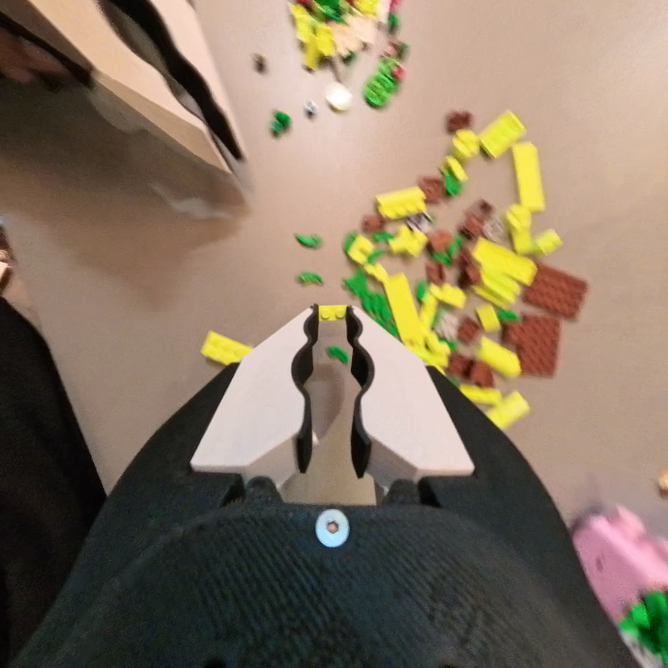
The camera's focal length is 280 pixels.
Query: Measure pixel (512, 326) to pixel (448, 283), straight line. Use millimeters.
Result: approx. 56 mm
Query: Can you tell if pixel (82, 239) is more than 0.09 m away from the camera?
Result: yes
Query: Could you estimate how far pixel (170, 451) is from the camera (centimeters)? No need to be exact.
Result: approx. 7 cm
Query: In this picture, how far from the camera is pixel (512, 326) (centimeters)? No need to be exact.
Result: approx. 21 cm
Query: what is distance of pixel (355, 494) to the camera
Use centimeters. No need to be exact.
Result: approx. 21 cm
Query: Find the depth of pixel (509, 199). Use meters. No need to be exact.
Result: approx. 0.22 m
